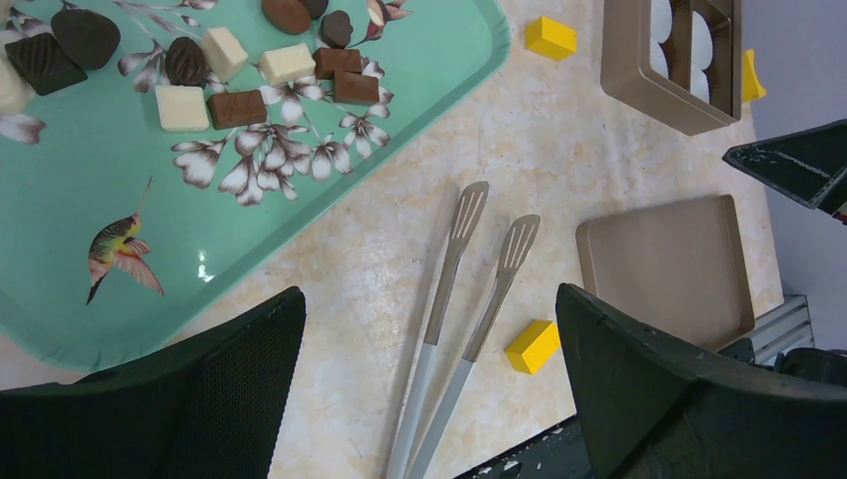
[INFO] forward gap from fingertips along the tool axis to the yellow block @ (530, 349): 9.8 cm
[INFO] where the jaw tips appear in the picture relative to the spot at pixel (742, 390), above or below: above
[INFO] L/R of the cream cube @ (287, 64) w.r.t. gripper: left
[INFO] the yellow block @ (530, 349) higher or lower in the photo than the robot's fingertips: lower
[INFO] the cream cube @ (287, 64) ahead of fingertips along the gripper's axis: 21.4 cm
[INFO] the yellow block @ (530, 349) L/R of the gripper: right
